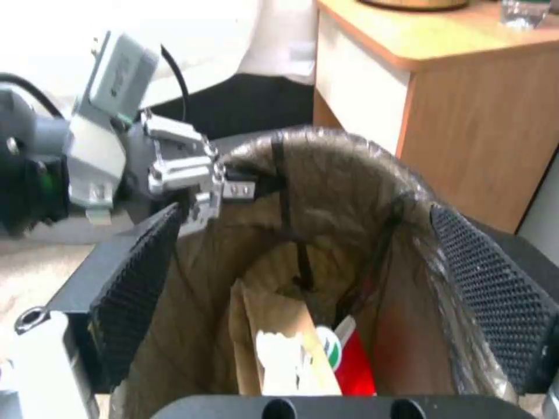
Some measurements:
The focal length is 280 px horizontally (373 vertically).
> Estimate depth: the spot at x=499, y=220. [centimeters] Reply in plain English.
Close to 49.6 cm.
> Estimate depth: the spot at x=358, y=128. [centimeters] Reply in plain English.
Close to 50.2 cm.
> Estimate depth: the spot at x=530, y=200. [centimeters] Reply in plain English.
Close to 50.4 cm.
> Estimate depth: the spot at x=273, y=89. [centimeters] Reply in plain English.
Close to 69.6 cm.
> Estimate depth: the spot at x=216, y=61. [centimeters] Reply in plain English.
Close to 57.0 cm.
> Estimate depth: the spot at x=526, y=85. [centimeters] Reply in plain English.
Close to 36.9 cm.
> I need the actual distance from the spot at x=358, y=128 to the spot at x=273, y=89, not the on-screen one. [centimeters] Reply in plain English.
Around 27.4 cm, point to point.
